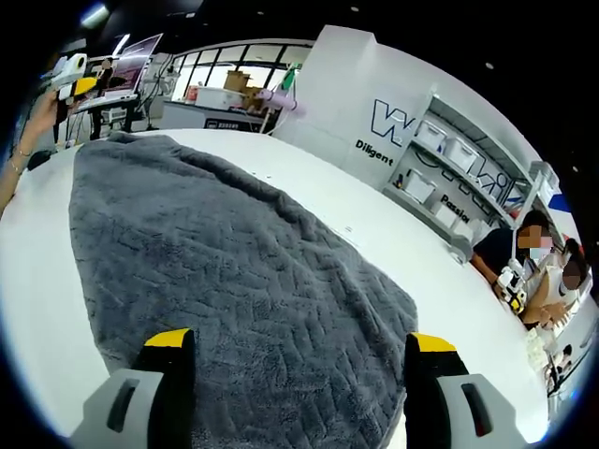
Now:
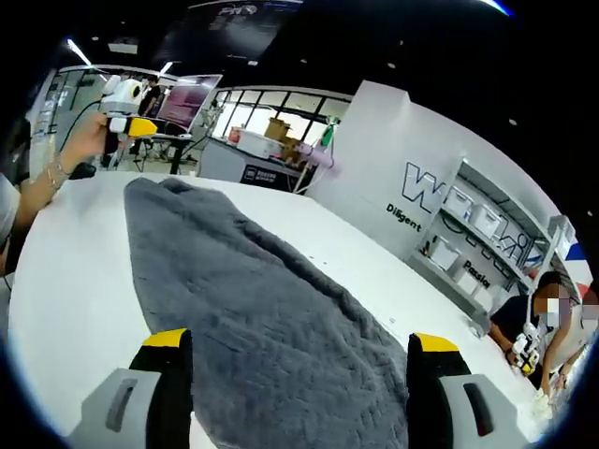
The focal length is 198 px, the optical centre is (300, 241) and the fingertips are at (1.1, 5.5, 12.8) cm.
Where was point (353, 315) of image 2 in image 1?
[291, 217]
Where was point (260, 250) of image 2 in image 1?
[192, 168]
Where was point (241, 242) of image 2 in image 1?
[171, 164]
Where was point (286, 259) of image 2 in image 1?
[218, 172]
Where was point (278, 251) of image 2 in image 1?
[210, 166]
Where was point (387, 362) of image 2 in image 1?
[333, 265]
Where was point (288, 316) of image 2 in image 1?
[204, 216]
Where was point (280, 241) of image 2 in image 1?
[213, 158]
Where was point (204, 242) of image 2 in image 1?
[136, 172]
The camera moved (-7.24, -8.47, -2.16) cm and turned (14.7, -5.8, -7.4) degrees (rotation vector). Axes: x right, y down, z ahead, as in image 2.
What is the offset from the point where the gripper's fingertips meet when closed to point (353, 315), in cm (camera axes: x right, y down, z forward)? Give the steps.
Match in image 1: (291, 217)
Lens distortion: too large to triangulate
Depth ~ 30.1 cm
Right of the camera ~ 8.7 cm
Down from the camera ~ 12.3 cm
Offset = (right, down, depth) - fingertips = (8.7, 12.3, 30.1) - (1.1, 5.5, 12.8) = (7.6, 6.8, 17.3) cm
Between the fingers? no
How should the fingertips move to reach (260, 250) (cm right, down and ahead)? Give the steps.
Match in image 1: (192, 168)
Lens distortion: too large to triangulate
Depth ~ 35.6 cm
Right of the camera = (x - centre x) * depth / focal length = (260 - 300) * 35.6 / 198 = -7.2 cm
Down from the camera = (y - centre y) * depth / focal length = (250 - 241) * 35.6 / 198 = 1.6 cm
Offset = (right, down, depth) - fingertips = (-7.2, 1.6, 35.6) - (1.1, 5.5, 12.8) = (-8.3, -3.9, 22.8) cm
Between the fingers? no
